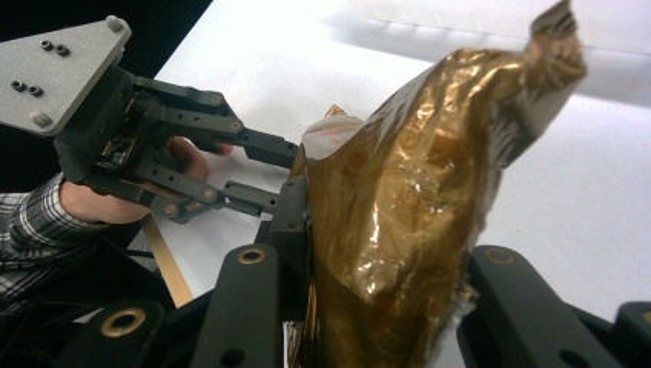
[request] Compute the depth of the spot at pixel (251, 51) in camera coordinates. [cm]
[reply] 32.7 cm
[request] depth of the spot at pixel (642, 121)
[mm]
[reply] 132 mm
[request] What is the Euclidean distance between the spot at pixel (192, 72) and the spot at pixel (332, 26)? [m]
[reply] 0.190 m
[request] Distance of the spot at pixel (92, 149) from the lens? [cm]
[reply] 18.5 cm
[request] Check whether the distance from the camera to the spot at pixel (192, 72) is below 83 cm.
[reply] Yes
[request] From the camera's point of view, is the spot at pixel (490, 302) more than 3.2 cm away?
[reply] Yes
